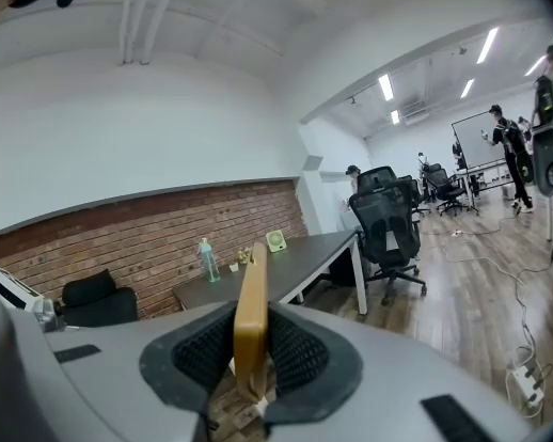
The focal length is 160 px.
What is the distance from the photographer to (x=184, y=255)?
41.38 inches

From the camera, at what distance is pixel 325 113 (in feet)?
11.159

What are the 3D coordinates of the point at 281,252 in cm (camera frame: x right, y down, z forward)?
(3.8, 23.8, 120.7)

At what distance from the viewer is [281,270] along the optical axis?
80.9 cm

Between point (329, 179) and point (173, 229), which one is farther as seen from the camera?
point (329, 179)

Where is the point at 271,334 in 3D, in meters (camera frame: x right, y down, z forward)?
(-0.001, 0.070, 0.088)

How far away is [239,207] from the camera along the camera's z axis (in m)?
1.480

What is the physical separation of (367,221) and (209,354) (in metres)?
1.535

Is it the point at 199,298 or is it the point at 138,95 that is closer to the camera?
the point at 199,298

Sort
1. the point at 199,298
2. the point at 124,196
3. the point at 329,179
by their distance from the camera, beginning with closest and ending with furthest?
1. the point at 199,298
2. the point at 124,196
3. the point at 329,179

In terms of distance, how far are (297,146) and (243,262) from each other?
1.556 metres

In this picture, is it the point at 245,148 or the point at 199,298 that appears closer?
the point at 199,298

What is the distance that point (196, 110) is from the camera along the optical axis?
1182 millimetres

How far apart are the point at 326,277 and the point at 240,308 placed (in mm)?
2202

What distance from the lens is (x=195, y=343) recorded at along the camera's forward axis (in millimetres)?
55

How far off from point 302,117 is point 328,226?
146.4 centimetres

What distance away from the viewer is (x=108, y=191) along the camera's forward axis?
66.0 centimetres

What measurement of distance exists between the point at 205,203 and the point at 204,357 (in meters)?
1.335

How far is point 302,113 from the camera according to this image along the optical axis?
74.23 inches

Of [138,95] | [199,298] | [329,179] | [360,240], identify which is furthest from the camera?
[329,179]

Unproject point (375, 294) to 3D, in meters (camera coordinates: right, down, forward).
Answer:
(1.034, 0.739, 1.473)

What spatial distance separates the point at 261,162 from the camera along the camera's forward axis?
62.92 inches

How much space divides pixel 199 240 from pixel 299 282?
876mm
